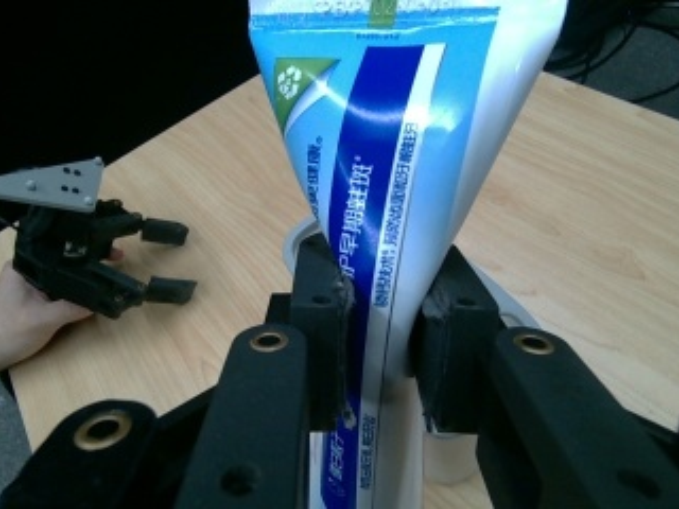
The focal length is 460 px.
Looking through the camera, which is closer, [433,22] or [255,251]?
[433,22]

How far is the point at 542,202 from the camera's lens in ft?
1.291

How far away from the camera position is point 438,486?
0.280 m

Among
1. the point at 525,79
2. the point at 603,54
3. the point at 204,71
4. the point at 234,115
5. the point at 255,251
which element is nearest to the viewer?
the point at 525,79

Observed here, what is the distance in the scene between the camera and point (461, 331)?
2.94 inches

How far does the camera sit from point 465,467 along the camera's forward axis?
26.7 centimetres

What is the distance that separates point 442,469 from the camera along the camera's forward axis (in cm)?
26.9

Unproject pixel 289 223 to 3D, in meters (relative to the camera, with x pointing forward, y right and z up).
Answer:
(0.434, -0.047, 0.029)

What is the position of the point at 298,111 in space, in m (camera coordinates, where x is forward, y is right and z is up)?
(0.077, -0.007, 0.024)

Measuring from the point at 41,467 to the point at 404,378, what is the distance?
5.8 centimetres

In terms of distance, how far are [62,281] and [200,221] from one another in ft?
0.492

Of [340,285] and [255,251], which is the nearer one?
[340,285]

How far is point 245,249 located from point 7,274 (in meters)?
0.190

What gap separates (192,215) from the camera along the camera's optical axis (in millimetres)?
469

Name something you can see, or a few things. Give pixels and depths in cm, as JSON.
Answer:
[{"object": "toothpaste tube", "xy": [397, 160], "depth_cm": 7.3}]

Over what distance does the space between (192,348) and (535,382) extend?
34.9cm

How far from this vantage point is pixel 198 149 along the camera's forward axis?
20.96 inches

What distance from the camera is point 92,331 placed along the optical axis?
0.403m
